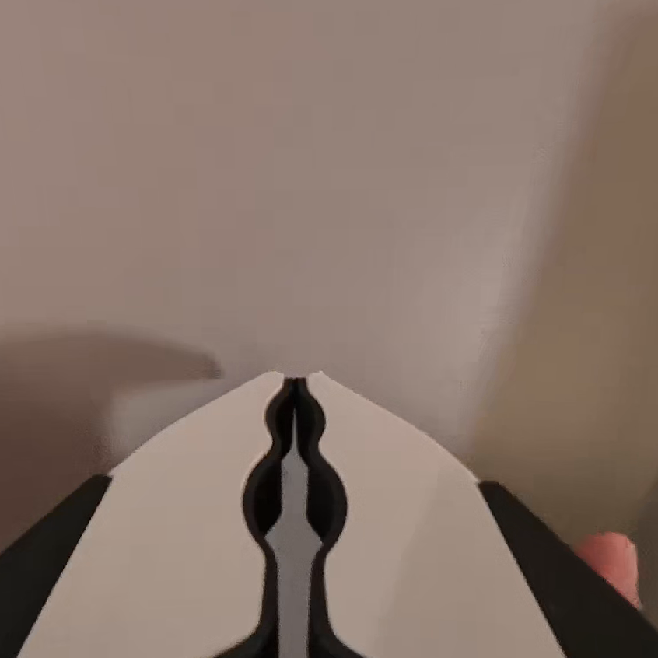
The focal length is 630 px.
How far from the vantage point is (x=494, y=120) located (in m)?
0.168

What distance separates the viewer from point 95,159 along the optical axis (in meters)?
0.141

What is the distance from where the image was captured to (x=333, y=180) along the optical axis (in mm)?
158

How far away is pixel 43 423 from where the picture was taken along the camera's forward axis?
14.3 cm

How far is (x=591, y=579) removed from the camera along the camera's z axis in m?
0.079

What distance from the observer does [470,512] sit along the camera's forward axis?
90 mm

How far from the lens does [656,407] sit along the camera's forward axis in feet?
0.642

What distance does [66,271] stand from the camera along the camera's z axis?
0.465 feet
